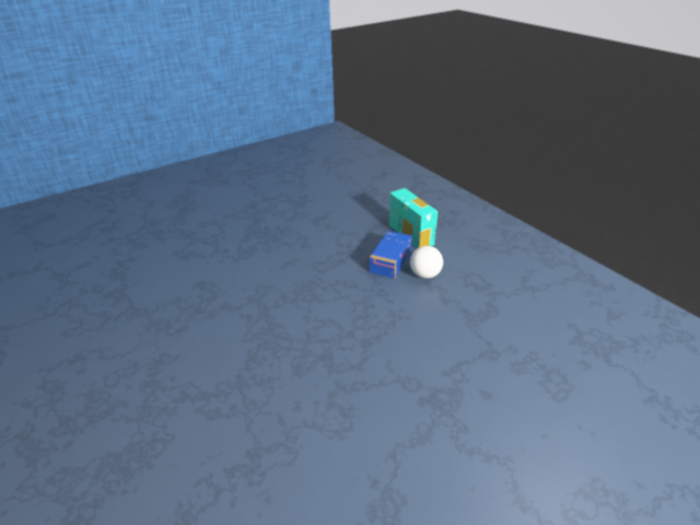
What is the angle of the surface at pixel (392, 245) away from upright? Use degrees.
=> 90°
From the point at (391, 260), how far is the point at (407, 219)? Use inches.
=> 4 inches
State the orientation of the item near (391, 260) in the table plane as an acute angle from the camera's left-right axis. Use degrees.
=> 66°
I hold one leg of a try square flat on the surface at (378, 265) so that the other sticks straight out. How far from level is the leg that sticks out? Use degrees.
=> 1°
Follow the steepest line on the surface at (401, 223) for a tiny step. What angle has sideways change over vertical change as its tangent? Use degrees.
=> 0°
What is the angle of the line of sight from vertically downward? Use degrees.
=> 53°
